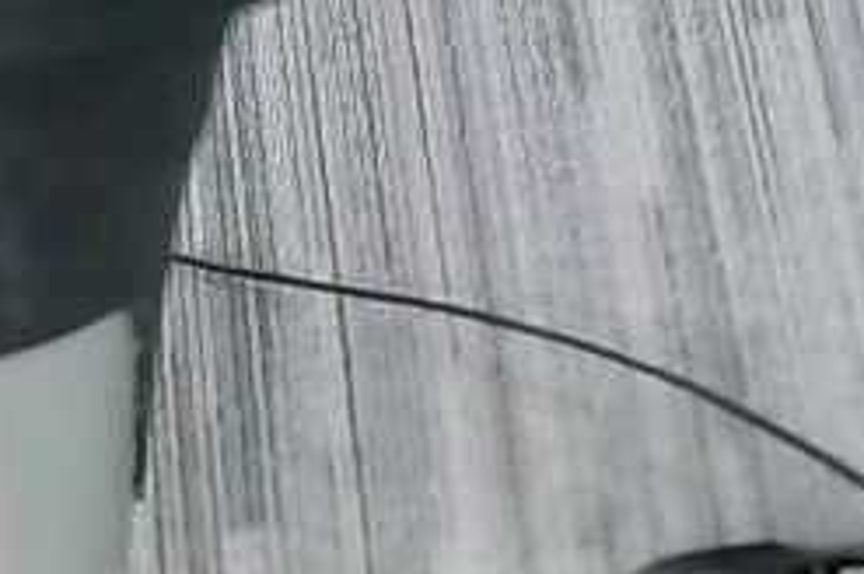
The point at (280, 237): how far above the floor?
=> Its height is 0.0cm.
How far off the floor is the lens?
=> The camera is at 64.1cm.
